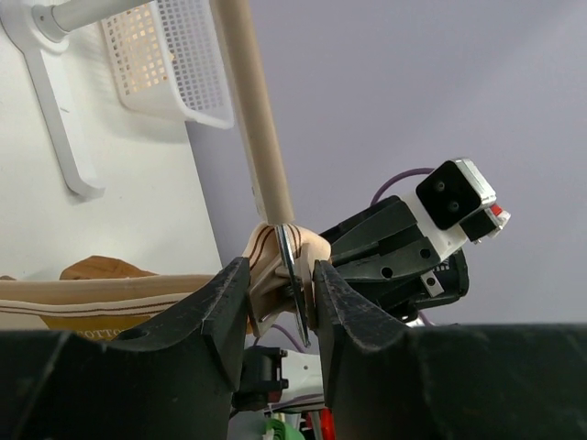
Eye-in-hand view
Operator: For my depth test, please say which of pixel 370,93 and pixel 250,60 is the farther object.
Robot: pixel 370,93
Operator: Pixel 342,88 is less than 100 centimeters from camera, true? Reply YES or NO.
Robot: YES
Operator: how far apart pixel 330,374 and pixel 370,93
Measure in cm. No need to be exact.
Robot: 78
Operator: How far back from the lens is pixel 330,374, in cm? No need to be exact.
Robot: 3
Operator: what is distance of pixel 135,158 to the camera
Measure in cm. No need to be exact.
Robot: 54
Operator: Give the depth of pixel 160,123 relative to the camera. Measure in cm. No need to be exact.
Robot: 64
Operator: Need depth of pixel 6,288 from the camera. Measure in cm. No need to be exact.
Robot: 18
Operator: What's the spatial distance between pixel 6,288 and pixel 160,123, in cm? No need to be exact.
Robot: 52
